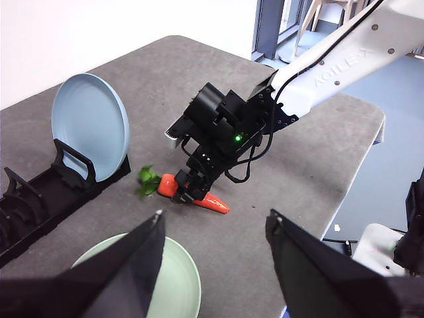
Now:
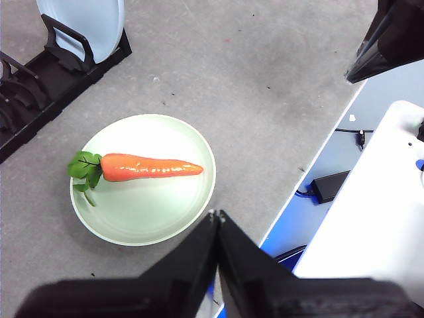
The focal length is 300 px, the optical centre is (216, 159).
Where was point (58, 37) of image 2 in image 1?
[65, 157]
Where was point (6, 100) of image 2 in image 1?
[7, 217]
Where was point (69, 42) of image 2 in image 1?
[74, 161]
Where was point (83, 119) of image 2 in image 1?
[76, 234]
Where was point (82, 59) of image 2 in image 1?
[84, 178]
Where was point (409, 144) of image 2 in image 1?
[387, 267]
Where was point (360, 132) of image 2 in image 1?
[346, 242]
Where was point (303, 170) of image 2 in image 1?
hidden
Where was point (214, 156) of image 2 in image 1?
[202, 275]
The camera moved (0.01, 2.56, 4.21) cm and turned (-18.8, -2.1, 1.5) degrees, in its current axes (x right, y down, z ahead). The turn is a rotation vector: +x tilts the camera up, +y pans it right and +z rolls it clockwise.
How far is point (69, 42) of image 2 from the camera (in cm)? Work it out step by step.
In image 1: (74, 161)
Lens distortion: small
Without the rotation = (74, 161) rotated by (18.8, 2.1, -1.5) degrees = (79, 64)
Parallax in y = 64 - 42 = 22 px
Pixels from centre = 64 - 159 = -95 px
Depth = (focal length · move down - pixels from centre · move ahead) / parallax = (300 · 2.56 - (-95) · 4.21) / 22 = (768 - (-399.95)) / 22 = 1167.95 / 22 = 53.1 cm
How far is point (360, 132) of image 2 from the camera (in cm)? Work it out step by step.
In image 1: (346, 242)
Lens distortion: small
Without the rotation = (346, 242) rotated by (18.8, 2.1, -1.5) degrees = (356, 139)
Parallax in y = 139 - 132 = 7 px, too small to triangulate
Estimated depth ≈ 133.6 cm
